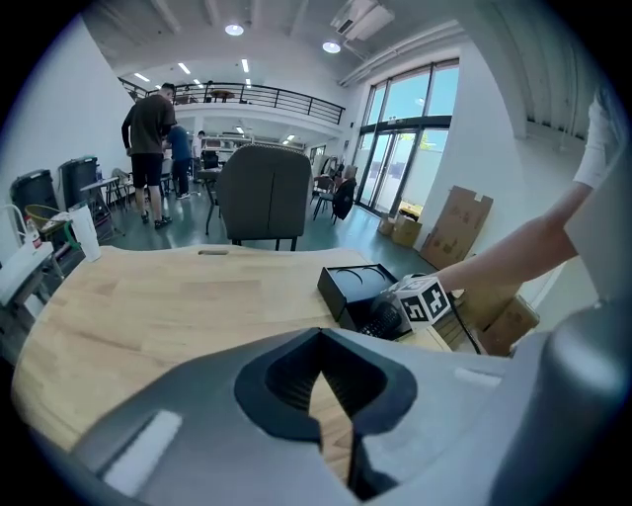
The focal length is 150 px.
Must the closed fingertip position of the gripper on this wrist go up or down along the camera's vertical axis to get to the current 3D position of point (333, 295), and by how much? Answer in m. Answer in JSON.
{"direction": "down", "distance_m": 0.054}

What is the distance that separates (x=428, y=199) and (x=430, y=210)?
0.204 m

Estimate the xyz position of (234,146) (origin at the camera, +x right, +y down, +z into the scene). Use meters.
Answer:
(-2.754, -3.612, 3.981)

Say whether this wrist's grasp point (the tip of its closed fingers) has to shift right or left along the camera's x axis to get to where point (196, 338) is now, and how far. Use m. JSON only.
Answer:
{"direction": "left", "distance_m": 0.269}

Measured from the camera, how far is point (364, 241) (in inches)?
85.74

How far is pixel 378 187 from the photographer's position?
12.117ft

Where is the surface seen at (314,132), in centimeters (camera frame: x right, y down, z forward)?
(-9.4, -456.8, 469.2)

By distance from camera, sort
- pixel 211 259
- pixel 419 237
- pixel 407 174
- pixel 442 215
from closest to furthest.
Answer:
pixel 211 259
pixel 442 215
pixel 419 237
pixel 407 174

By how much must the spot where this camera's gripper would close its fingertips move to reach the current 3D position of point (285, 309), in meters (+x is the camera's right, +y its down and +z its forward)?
(-0.090, 0.092, 0.266)

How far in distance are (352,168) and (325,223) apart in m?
3.231

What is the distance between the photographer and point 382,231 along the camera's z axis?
264.9cm

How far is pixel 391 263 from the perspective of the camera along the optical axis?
1787 mm

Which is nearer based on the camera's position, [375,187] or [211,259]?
[211,259]

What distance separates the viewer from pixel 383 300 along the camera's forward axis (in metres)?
0.333

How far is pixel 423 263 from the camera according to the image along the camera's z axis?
2.006 m

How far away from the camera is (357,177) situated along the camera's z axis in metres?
4.425

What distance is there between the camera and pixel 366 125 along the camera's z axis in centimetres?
382.9

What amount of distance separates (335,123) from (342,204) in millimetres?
5024

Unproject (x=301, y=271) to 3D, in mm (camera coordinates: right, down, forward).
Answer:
(-54, 59, 522)

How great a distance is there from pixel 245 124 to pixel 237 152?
585.2 centimetres

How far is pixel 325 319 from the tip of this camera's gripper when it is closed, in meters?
0.289

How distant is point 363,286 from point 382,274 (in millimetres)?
117

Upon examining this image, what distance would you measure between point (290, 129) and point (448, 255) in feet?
19.812

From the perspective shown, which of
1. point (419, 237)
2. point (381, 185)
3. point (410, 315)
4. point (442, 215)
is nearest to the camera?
point (410, 315)

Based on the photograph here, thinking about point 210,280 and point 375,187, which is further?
point 375,187

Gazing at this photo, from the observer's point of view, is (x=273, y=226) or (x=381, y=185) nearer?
(x=273, y=226)

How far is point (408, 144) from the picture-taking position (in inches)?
106.11
